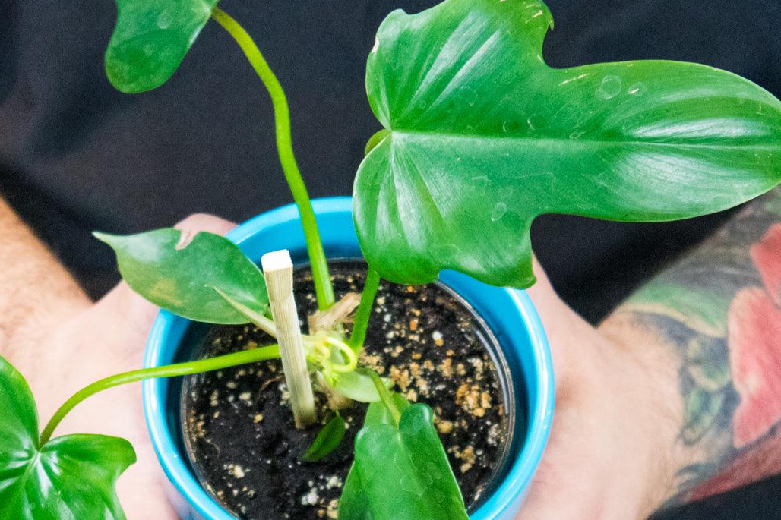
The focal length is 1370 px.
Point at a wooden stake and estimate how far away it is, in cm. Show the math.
Pixel: (290, 335)
Edge pixels: (274, 252), (305, 424)
Apparent size = sqrt((305 - 274)**2 + (424 - 252)**2) = 175 px
Actual size ~ 5.1 cm
Depth = focal length * actual size / apparent size = 1370 * 5.1 / 175 = 39.9 cm
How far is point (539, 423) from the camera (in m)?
0.448
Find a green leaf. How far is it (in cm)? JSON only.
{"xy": [544, 142], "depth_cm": 36.9}
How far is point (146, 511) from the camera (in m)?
0.492
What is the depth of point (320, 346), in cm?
42.8
